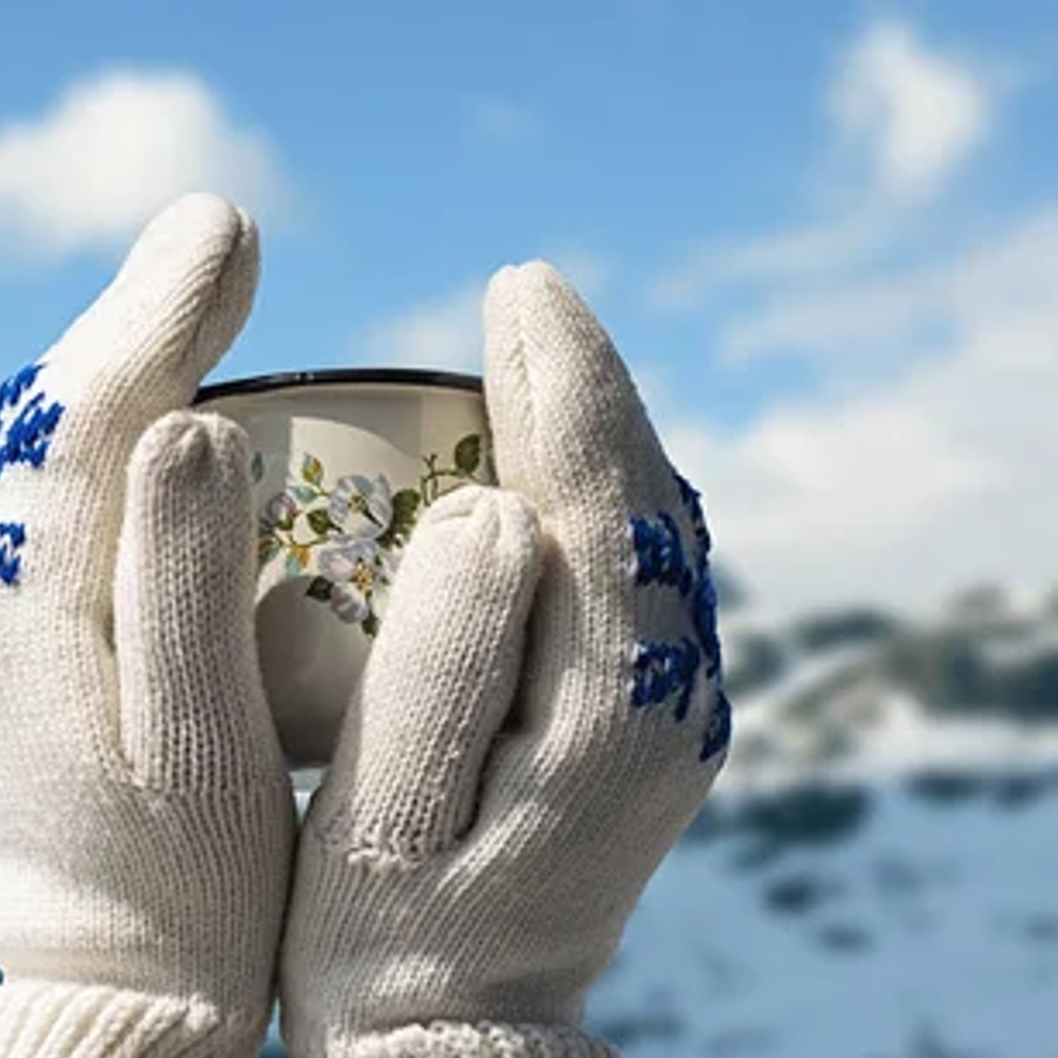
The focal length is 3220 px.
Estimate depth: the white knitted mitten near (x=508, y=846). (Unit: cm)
around 80.2 centimetres

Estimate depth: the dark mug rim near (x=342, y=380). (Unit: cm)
around 80.4 centimetres

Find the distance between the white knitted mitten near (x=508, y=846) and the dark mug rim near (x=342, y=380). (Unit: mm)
around 123 millimetres

